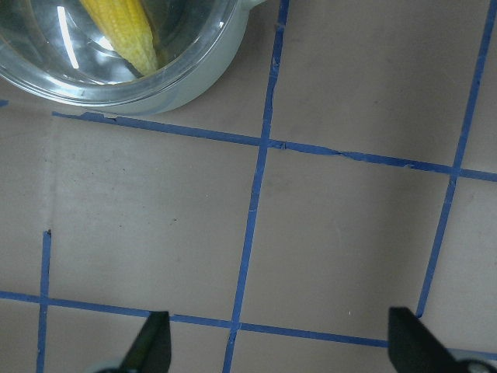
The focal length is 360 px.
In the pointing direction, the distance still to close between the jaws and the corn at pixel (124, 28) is 0.176 metres.
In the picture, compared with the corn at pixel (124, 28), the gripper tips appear lower.
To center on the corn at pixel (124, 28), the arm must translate left.
